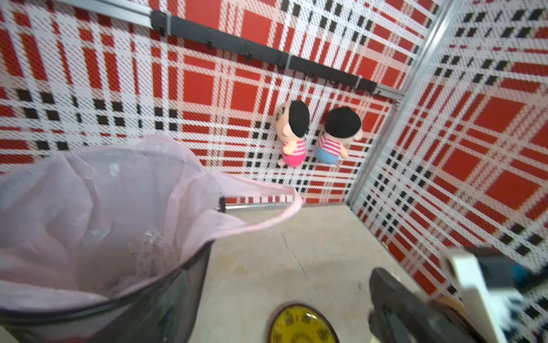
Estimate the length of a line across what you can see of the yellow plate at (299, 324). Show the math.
Real size ≈ 12.5 cm
Edges: (271, 323), (328, 323)
Apparent size = 328 - 271 = 57 px
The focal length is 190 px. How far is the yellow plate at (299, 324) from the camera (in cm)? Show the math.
Depth = focal length × real size / apparent size = 190 × 12.5 / 57 = 41.7 cm
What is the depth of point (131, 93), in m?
0.429
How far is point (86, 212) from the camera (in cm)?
27.0
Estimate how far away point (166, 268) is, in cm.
35.1
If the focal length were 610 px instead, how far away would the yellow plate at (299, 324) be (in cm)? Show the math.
Depth = focal length × real size / apparent size = 610 × 12.5 / 57 = 133.8 cm
